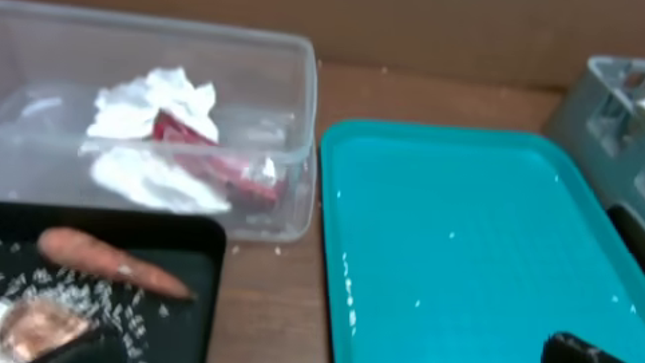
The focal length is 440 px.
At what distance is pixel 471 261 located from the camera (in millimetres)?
399

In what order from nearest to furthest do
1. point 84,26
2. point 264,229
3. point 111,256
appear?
point 111,256 → point 264,229 → point 84,26

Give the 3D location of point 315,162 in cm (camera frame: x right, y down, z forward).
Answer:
(-0.7, -1.9, 45.8)

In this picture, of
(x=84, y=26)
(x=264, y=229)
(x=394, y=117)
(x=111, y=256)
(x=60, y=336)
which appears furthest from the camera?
(x=394, y=117)

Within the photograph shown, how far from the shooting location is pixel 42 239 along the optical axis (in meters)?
0.335

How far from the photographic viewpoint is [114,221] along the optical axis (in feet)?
1.129

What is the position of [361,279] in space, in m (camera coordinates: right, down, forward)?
(0.034, 0.084, 0.372)

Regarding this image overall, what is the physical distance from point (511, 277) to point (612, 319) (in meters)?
0.092

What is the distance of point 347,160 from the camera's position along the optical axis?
0.477 meters

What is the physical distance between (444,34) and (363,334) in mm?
430

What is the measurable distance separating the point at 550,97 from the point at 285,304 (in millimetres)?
520

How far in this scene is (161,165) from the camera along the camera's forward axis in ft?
1.115

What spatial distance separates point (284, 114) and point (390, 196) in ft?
0.507

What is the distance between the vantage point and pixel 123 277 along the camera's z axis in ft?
1.087

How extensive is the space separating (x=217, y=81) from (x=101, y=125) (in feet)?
0.406

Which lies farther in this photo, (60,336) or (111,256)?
(111,256)

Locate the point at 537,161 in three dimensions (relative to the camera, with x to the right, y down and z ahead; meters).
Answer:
(0.261, -0.024, 0.519)

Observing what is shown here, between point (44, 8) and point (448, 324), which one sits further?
point (44, 8)

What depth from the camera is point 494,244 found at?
417mm

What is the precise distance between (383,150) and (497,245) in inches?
6.33

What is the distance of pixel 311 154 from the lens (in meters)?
0.465

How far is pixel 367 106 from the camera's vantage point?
1.831ft
